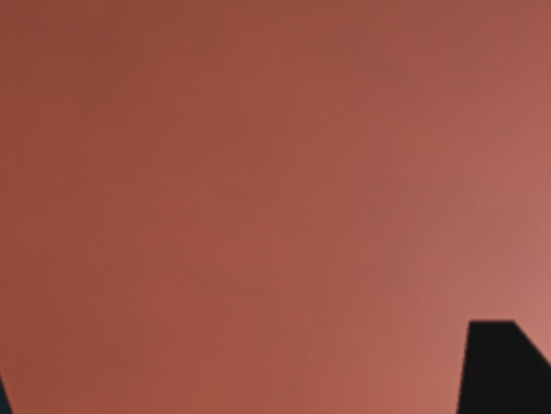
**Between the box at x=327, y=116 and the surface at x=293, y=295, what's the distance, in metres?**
0.052 metres

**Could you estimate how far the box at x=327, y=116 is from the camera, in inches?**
8.6 inches

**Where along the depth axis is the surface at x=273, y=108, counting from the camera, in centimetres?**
21.6 centimetres

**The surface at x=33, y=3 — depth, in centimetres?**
19.6 centimetres

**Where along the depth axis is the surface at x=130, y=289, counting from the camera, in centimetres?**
23.2 centimetres

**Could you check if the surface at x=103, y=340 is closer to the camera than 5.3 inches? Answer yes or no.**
no

